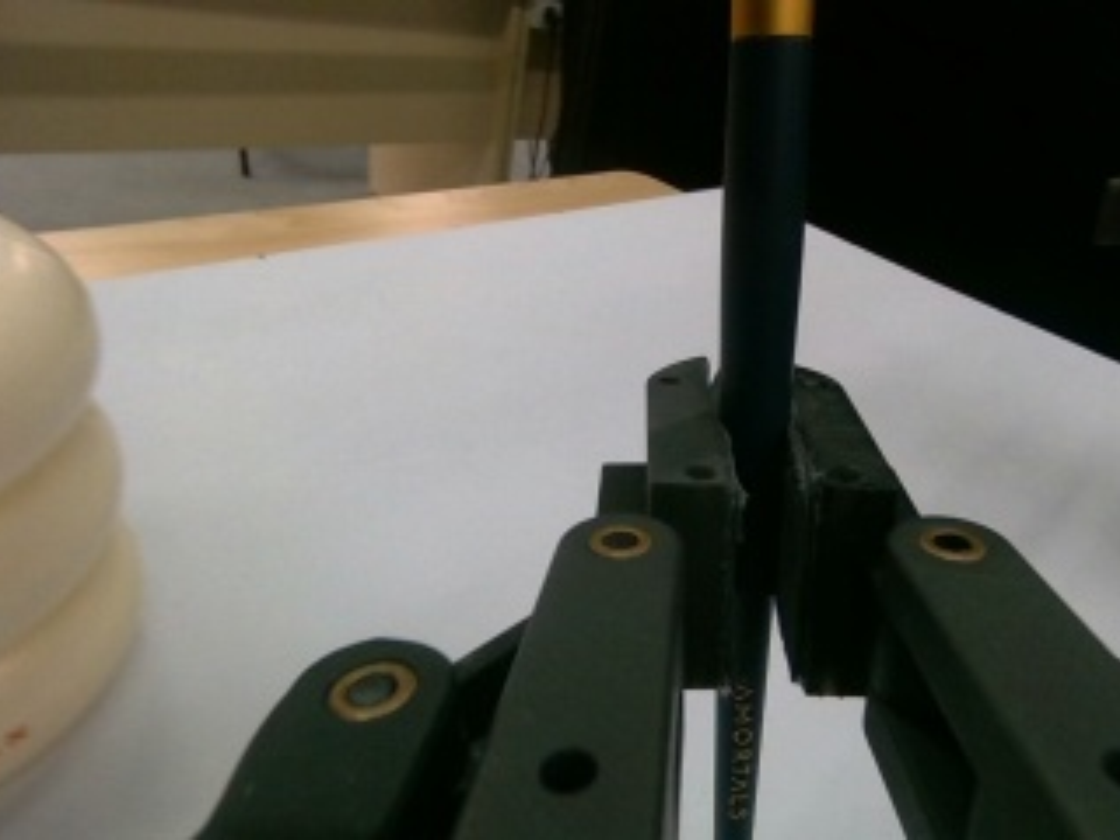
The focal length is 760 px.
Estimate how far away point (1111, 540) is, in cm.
32.6
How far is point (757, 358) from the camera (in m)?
0.090
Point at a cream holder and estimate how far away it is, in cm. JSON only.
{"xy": [29, 568], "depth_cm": 13.7}
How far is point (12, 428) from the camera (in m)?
0.123
